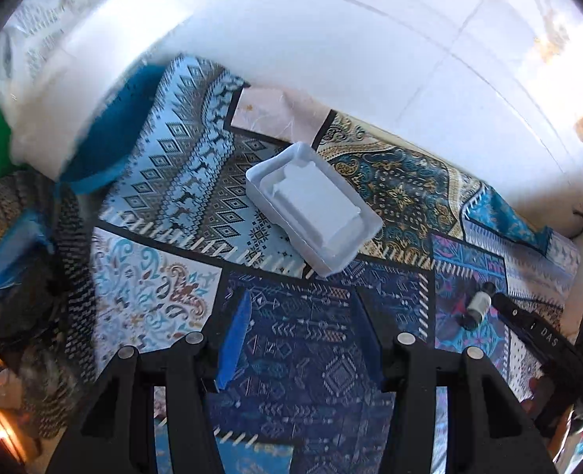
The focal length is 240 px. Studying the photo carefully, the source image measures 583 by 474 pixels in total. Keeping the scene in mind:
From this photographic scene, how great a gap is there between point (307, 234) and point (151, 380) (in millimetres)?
153

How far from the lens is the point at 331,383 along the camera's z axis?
170 millimetres

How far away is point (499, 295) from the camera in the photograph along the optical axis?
231 millimetres

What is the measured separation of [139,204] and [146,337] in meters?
0.11

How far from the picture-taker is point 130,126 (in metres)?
0.21

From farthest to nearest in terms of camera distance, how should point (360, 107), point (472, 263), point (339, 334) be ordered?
point (472, 263) > point (360, 107) > point (339, 334)

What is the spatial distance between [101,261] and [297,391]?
0.19m

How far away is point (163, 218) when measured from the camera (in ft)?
0.62

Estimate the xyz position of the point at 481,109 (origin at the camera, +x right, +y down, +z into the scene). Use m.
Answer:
(0.206, -0.138, 0.175)

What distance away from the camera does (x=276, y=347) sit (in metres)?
0.17

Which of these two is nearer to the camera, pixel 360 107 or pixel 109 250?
pixel 109 250

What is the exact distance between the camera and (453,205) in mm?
285

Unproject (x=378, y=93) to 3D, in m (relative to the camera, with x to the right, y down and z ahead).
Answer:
(0.087, -0.145, 0.204)

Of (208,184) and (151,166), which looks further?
(208,184)

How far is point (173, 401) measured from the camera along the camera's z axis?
49mm

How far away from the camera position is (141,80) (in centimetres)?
19.7

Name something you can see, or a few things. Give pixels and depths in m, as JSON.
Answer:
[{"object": "bottle", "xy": [477, 304], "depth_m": 0.215}, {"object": "patterned cloth", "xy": [174, 182], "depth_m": 0.192}, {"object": "white wall", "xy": [379, 56], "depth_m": 0.168}, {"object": "white plastic tray", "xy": [314, 205], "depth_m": 0.199}]

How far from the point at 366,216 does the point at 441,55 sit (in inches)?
7.02
